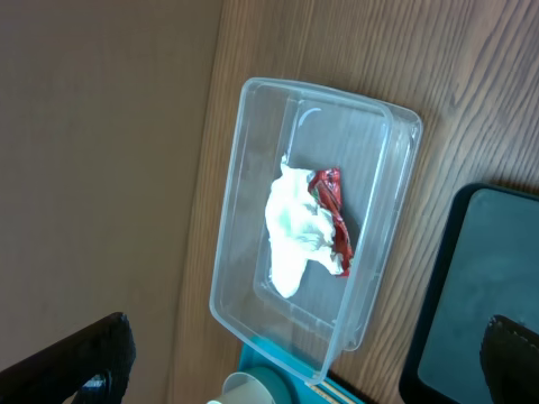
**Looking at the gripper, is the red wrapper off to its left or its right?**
right

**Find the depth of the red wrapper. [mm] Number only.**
467

